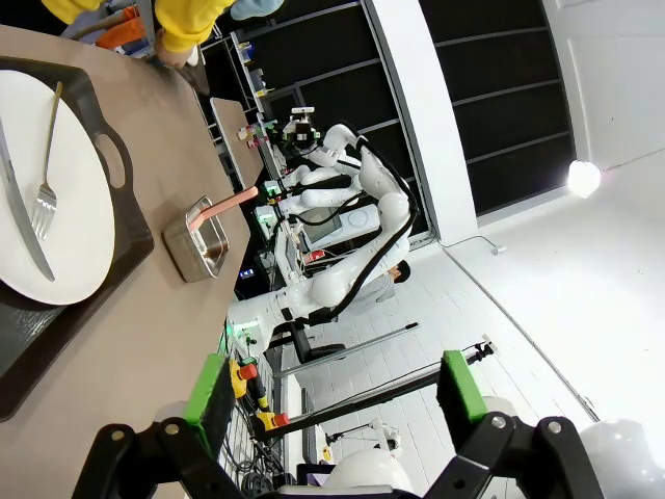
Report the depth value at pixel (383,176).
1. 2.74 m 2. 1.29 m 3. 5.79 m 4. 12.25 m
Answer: 2
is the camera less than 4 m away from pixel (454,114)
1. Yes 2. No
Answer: 2
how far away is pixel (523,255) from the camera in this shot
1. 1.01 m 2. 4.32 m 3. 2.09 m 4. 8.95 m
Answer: 2
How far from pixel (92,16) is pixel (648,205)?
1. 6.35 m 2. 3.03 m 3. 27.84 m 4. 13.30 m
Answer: 1
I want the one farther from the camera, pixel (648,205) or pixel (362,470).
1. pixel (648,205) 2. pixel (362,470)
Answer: 1
